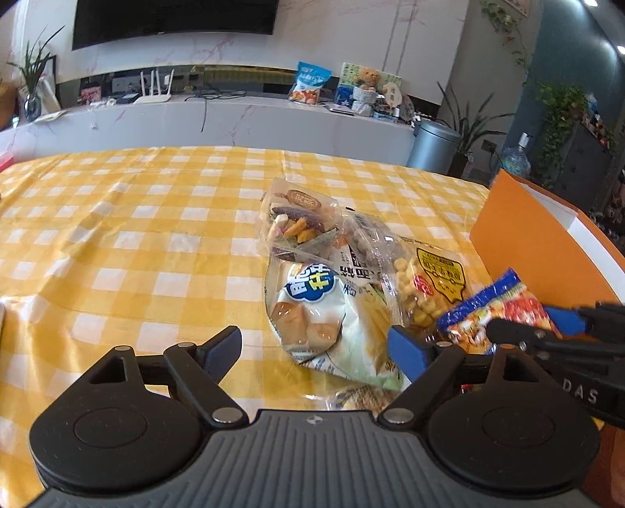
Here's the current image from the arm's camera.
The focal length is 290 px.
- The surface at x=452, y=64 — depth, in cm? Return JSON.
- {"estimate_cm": 142.9}
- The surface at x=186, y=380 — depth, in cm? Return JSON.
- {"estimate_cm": 7.4}
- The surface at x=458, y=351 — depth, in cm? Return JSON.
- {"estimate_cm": 9.3}
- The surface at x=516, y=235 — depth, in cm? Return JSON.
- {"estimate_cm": 27.8}
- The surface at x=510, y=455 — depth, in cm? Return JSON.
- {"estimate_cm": 3.9}
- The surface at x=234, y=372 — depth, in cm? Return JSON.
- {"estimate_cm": 17.6}
